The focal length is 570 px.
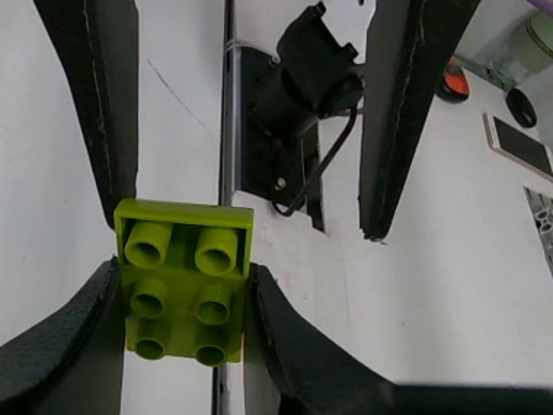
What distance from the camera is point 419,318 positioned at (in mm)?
625

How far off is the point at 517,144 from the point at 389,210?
0.872 meters

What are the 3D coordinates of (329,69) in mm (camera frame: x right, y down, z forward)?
(45, -120, 502)

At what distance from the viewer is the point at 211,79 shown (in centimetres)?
60.3

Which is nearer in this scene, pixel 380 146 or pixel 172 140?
pixel 380 146

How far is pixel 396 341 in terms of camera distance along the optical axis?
591 millimetres

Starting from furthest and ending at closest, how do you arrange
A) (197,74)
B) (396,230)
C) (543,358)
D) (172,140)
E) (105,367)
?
(543,358)
(396,230)
(197,74)
(172,140)
(105,367)

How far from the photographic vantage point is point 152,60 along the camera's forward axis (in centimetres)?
56.5

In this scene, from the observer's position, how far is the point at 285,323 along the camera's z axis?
10.6 cm

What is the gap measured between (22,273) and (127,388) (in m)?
0.358

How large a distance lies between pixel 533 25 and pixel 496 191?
0.323m

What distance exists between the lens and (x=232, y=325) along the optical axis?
0.415 feet

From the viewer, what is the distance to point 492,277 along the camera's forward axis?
73.6cm

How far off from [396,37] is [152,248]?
2.84 inches

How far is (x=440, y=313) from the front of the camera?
0.645 meters

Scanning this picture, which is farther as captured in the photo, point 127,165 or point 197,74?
point 197,74

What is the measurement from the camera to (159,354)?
0.280 ft

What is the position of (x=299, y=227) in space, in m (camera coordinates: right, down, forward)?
(0.021, 0.020, 0.568)

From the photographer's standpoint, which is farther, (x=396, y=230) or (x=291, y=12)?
(x=291, y=12)

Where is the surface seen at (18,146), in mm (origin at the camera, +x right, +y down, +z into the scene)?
(-205, -49, 431)

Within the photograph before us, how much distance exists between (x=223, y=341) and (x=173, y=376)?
0.055 feet

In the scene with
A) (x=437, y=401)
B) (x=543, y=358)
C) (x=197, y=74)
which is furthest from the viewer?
(x=543, y=358)

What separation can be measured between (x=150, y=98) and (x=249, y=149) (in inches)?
4.33
